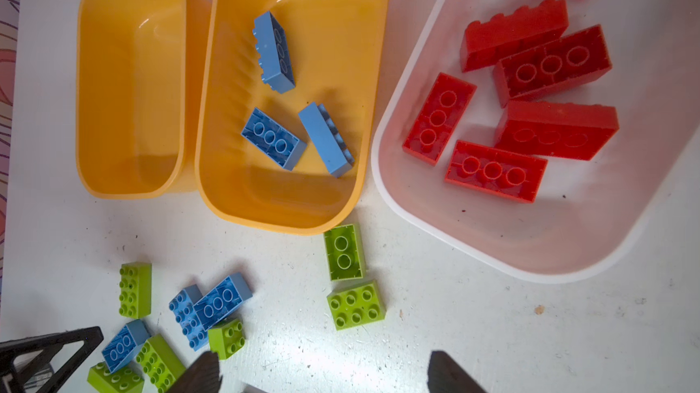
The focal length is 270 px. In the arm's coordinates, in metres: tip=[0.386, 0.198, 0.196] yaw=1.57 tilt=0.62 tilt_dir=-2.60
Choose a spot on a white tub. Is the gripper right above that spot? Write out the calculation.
White tub: pixel (599, 221)
Going straight down, the gripper lands at: (382, 275)
Gap right in the picture: about 0.156 m
Gap up in the picture: about 0.047 m
Picture right, in the arm's axes = (cos(yaw), sin(yaw)) = (cos(1.57), sin(1.57)) = (0.001, 1.000)
Picture up, in the arm's axes = (-sin(yaw), cos(yaw)) = (-1.000, 0.001)
Move = gap right * picture right + gap up * picture up = 0.156 * (0.001, 1.000) + 0.047 * (-1.000, 0.001) = (-0.047, 0.156) m
Goal = tip + move = (0.386, 0.198) + (-0.047, 0.156) = (0.339, 0.354) m
Distance to move = sqrt((-0.047)^2 + 0.156^2) = 0.163 m
Lined up (within 0.02 m)? 0.163 >= 0.02, so no
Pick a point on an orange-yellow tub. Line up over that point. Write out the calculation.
Orange-yellow tub: pixel (283, 205)
Going straight down, the gripper lands at: (382, 275)
Gap right in the picture: about -0.103 m
Gap up in the picture: about 0.067 m
Picture right, in the arm's axes = (cos(yaw), sin(yaw)) = (cos(1.57), sin(1.57)) = (0.001, 1.000)
Picture up, in the arm's axes = (-sin(yaw), cos(yaw)) = (-1.000, 0.001)
Move = gap right * picture right + gap up * picture up = -0.103 * (0.001, 1.000) + 0.067 * (-1.000, 0.001) = (-0.067, -0.103) m
Goal = tip + move = (0.386, 0.198) + (-0.067, -0.103) = (0.319, 0.095) m
Distance to move = sqrt((-0.067)^2 + (-0.103)^2) = 0.123 m
Already lined up (within 0.02 m)? 0.123 >= 0.02, so no
